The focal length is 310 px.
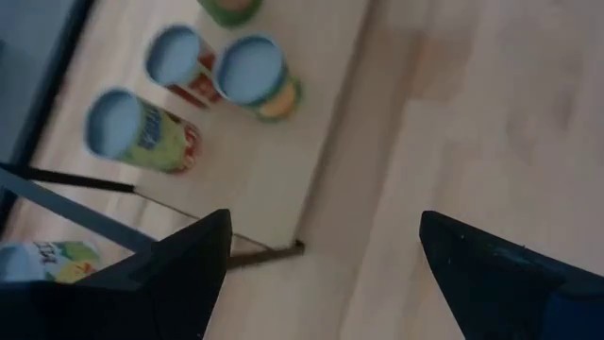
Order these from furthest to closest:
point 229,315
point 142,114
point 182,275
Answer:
point 229,315 > point 142,114 > point 182,275

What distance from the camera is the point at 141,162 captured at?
0.899ft

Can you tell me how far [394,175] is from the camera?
0.306m

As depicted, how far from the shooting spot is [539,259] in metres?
0.070

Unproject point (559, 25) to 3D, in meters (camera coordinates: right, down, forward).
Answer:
(0.242, -0.140, 0.287)

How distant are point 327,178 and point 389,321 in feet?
0.492

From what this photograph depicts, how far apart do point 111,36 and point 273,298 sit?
463mm

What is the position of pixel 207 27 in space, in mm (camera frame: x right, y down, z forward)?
(-114, -171, 357)

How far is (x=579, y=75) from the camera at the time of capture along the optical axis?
27.5 cm

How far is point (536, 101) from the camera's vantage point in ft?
0.921

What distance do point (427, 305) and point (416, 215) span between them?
0.266 feet

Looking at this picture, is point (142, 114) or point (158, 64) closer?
point (142, 114)

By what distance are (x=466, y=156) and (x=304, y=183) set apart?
0.157 m

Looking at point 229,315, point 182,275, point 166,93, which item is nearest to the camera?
point 182,275

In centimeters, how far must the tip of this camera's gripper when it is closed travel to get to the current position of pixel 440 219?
3.6

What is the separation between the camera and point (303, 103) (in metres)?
0.300

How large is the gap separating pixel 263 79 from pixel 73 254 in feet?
1.074

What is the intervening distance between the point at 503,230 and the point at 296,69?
245 millimetres

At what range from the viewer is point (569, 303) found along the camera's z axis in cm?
5.5

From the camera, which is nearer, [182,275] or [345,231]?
[182,275]

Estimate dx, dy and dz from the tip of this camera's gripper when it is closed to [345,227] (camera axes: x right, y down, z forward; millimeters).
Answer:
(32, 35, 201)

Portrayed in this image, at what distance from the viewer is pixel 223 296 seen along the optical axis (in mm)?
336

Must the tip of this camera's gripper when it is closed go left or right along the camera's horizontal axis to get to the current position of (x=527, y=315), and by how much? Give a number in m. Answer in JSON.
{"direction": "right", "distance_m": 0.037}

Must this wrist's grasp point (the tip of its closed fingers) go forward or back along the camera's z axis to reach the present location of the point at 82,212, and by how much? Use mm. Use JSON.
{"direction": "forward", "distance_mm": 63}

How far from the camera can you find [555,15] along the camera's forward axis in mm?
290

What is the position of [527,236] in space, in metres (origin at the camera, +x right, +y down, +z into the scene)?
(0.194, 0.055, 0.263)

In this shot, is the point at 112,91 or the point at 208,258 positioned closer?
the point at 208,258
